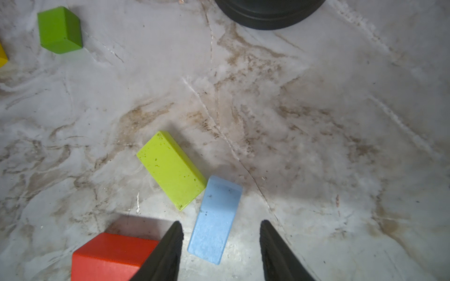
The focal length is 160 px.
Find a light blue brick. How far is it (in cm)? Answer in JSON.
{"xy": [215, 219], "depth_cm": 12.8}
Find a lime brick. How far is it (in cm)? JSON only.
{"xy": [171, 170], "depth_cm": 13.2}
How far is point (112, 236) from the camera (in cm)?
14.8
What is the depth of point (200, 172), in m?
0.14
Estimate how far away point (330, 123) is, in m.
0.13
